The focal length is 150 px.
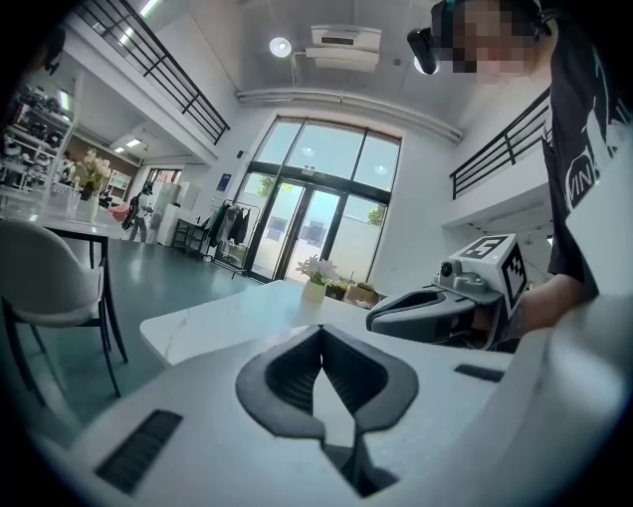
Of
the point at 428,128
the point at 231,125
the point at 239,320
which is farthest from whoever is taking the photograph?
the point at 231,125

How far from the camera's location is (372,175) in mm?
3112

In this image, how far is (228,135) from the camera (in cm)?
335.8

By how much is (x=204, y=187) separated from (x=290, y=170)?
2.351 meters

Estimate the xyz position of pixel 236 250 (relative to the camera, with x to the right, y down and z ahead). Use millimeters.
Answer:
(-1891, -67, 3319)

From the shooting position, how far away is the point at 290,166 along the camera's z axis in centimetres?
332.7

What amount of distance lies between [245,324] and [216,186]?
4186mm

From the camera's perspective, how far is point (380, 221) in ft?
10.042

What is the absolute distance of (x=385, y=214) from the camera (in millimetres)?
3041

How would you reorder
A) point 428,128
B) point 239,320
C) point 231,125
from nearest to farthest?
1. point 239,320
2. point 428,128
3. point 231,125

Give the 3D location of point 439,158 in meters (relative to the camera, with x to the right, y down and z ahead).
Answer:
(2.999, -2.309, 2.684)

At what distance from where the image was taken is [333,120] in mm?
3252

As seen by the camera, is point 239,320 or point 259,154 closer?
point 239,320

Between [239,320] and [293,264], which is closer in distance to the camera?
[239,320]

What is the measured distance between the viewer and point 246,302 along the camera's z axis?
420 mm

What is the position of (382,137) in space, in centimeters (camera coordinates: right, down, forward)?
(172.1, -301.6, 315.6)

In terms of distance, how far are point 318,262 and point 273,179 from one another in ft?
11.365

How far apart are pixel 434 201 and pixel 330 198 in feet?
7.539

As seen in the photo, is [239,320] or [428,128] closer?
[239,320]

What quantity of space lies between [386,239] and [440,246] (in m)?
1.198

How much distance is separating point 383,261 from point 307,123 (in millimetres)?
4170

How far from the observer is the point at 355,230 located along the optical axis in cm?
310.4

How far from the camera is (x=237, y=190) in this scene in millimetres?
3394
